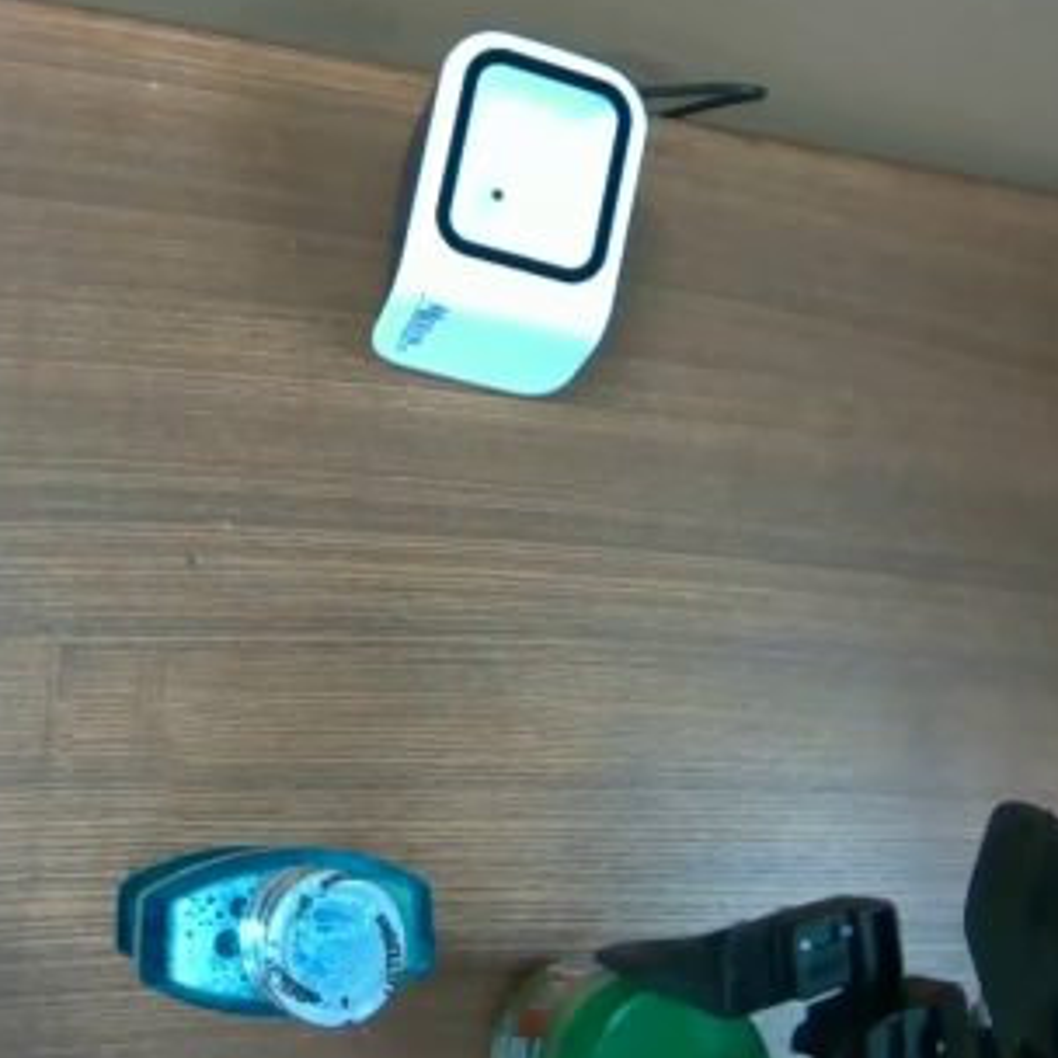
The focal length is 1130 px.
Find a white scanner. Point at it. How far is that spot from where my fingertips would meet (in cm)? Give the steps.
Where the fingertips would meet: pixel (396, 868), depth ≈ 9.5 cm
White scanner: pixel (520, 189), depth ≈ 44.9 cm
Forward = object depth − fingertip depth = 44.9 − 9.5 = 35.4 cm
Right of the fingertips ≈ 4.5 cm
Down from the fingertips ≈ -14.5 cm
Distance = √(forward² + right² + down²) = √(35.4² + 4.5² + (-14.5)²) = 38.5 cm
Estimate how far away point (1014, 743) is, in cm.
52.0
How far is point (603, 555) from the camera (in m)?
0.491
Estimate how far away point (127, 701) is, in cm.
41.4
